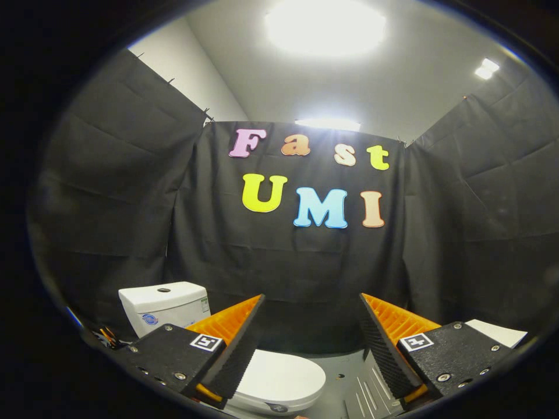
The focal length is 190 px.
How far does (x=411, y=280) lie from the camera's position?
797mm

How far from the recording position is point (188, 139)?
146.1 cm

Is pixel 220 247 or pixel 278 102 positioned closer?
pixel 220 247

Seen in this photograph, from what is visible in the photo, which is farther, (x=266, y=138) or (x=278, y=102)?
(x=278, y=102)

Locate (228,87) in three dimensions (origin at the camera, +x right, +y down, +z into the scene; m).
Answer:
(-1.026, -2.405, 2.559)

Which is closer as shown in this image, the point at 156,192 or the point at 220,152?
the point at 156,192

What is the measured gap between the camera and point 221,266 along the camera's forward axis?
1.173 metres

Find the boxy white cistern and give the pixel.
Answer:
(164,305)

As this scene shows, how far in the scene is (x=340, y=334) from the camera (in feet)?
3.027

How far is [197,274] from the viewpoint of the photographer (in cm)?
113.8

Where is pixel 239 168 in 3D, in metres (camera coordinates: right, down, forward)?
(-0.325, -0.369, 1.465)

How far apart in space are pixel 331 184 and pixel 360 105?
2316mm

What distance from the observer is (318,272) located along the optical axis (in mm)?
1074

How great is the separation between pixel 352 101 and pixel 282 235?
109.57 inches

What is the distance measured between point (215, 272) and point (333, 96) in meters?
3.125

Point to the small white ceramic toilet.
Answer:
[266,381]

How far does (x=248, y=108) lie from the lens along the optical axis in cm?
319.8

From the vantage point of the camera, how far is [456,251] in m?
0.599

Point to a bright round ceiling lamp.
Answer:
(324,26)

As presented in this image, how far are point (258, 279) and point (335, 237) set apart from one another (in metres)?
0.576
